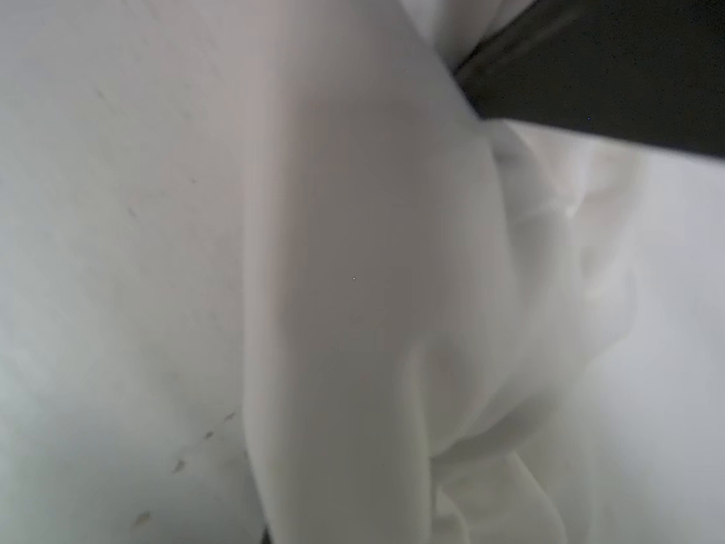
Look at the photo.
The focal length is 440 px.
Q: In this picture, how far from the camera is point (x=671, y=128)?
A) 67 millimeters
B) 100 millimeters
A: A)
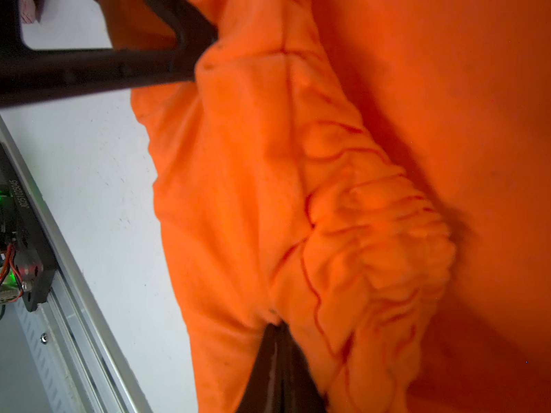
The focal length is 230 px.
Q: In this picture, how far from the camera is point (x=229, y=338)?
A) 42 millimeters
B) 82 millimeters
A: B)
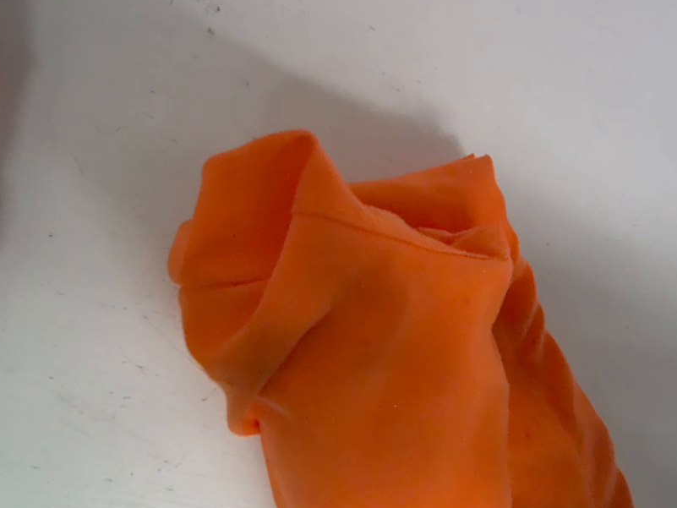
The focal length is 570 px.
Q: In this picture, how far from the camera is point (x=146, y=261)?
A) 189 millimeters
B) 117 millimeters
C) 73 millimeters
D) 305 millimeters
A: A)
